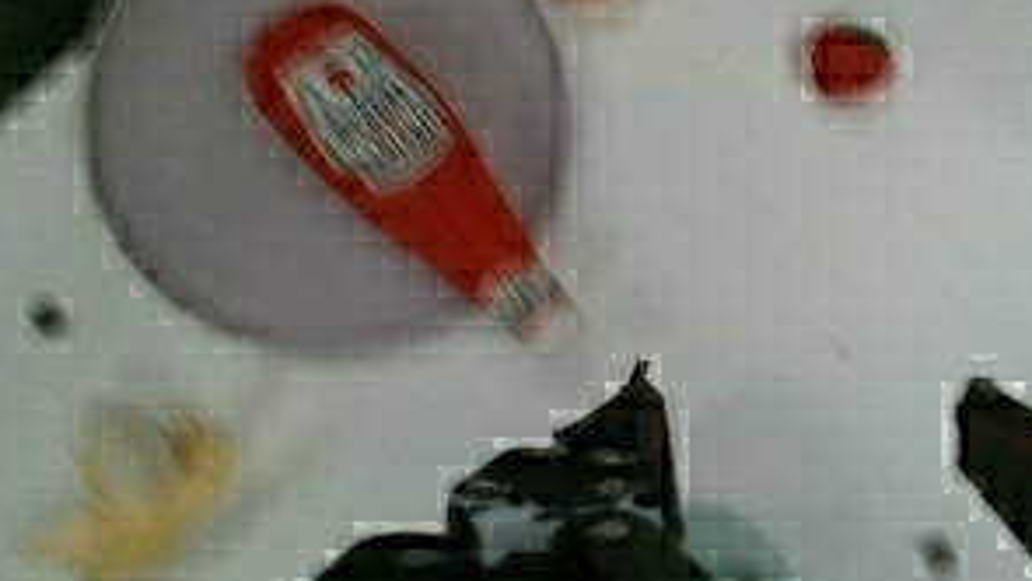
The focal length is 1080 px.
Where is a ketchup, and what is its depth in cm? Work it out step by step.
Location: (348, 99)
Opposite edges: (272, 26), (557, 310)
Size in pixels = √((557 - 272)² + (310 - 26)²) = 402 px
Real size ≈ 20.4 cm
Distance from the camera = focal length · real size / size in pixels = 1080 · 20.4 / 402 = 54.8 cm
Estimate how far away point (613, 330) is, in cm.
57.3
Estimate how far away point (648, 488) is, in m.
0.12
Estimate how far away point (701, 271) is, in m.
0.57
